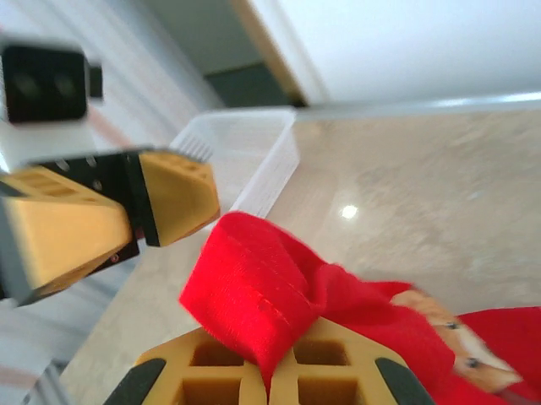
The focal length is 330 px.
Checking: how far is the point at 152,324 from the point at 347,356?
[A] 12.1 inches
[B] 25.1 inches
B
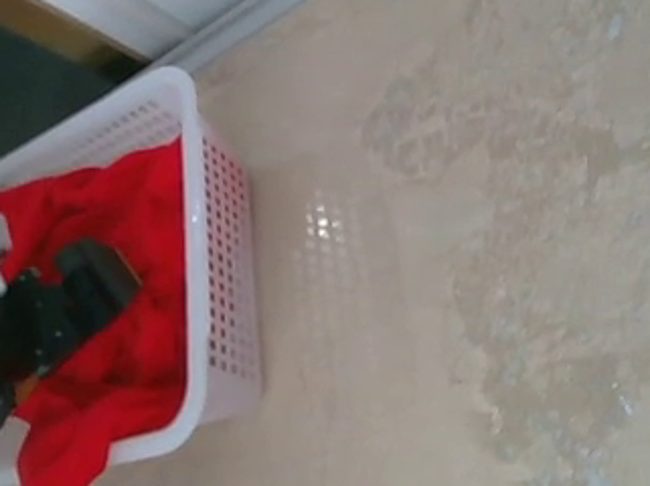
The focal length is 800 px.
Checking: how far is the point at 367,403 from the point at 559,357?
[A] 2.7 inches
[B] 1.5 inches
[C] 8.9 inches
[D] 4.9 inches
D
